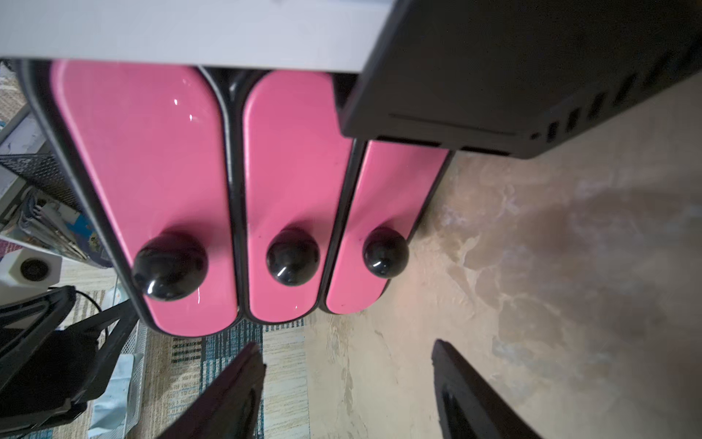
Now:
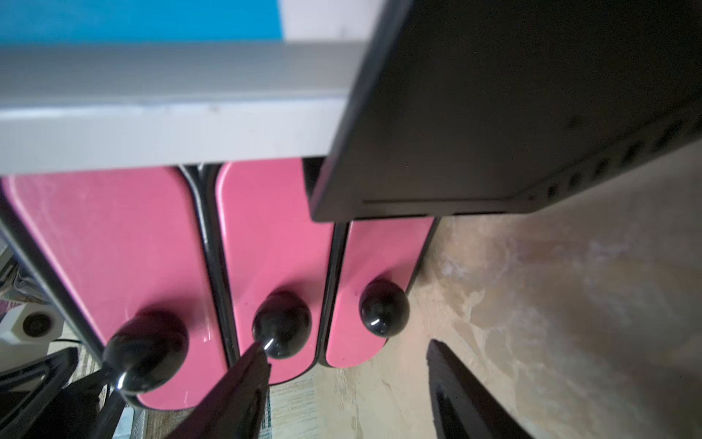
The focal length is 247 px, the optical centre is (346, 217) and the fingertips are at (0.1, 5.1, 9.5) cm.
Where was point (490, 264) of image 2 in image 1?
[488, 211]
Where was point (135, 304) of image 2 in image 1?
[160, 224]
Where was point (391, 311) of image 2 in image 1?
[392, 256]
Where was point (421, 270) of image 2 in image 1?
[421, 223]
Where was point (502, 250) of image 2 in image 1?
[500, 197]
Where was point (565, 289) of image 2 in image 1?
[553, 226]
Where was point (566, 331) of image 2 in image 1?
[550, 263]
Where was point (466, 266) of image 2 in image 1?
[465, 215]
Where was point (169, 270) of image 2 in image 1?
[193, 193]
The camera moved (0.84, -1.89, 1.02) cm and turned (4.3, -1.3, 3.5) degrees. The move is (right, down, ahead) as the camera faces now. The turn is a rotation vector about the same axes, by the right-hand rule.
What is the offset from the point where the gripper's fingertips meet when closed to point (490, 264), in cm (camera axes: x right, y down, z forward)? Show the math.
In image 1: (488, 211)
Lens distortion: small
With the camera's turn undone = (488, 211) rotated by (-4.3, 1.3, -3.5) degrees = (495, 221)
Parallax in y = 221 - 264 = -43 px
Pixels from centre = 221 - 217 = 4 px
Depth = (focal length * move down - pixels from centre * move ahead) / parallax = (247 * (-1.89) - 4 * 1.02) / (-43) = (-466.83 - 4.08) / (-43) = -470.91 / (-43) = 11.0 cm
Right of the camera = (x - centre x) * depth / focal length = (490 - 346) * 11.0 / 247 = 6.4 cm
Down from the camera = (y - centre y) * depth / focal length = (264 - 217) * 11.0 / 247 = 2.1 cm
From the fingertips = (right, down, depth) - fingertips = (6.4, 2.1, 11.0) - (0.1, 5.1, 9.5) = (6.3, -3.0, 1.5) cm
Would the fingertips close on that exact spot? no
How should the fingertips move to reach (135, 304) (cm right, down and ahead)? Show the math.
In image 1: (160, 224)
Lens distortion: small, but non-square pixels can throw off triangulation
Estimated depth ≈ 11.1 cm
Right of the camera ≈ -9.5 cm
Down from the camera ≈ 3.6 cm
From the fingertips = (right, down, depth) - fingertips = (-9.5, 3.6, 11.1) - (0.1, 5.1, 9.5) = (-9.6, -1.5, 1.6) cm
Would the fingertips close on that exact spot? no
